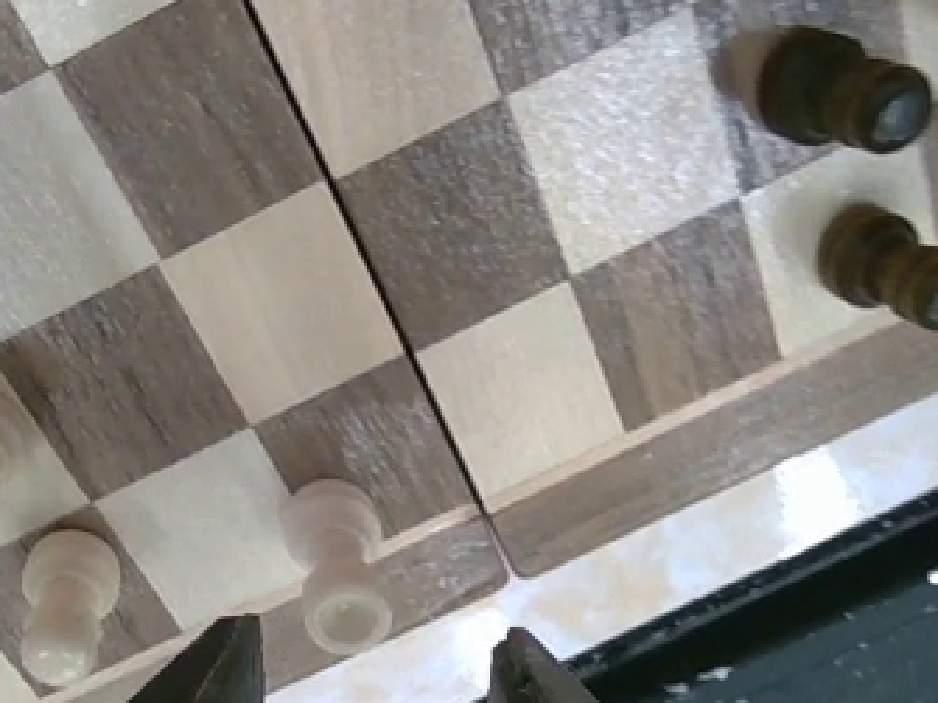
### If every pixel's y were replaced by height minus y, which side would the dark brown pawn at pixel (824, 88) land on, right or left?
right

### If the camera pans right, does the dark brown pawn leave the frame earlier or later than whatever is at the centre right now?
later

